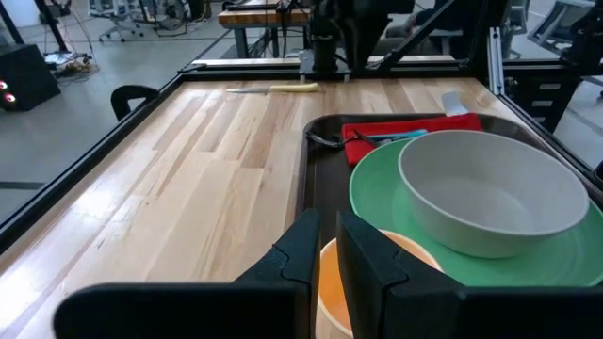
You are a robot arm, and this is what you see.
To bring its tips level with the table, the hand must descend one hundred ninety-two millimetres.
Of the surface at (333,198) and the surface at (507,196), the surface at (333,198) is lower.
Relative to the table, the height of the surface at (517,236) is seventy-one millimetres.
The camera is two hundred seventy-three millimetres above the table.
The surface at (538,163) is seventy-two millimetres above the table.
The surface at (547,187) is fifty-nine millimetres above the table.
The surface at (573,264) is eighteen millimetres above the table.
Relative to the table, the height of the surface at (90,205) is zero millimetres.
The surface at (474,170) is thirty-six millimetres above the table.
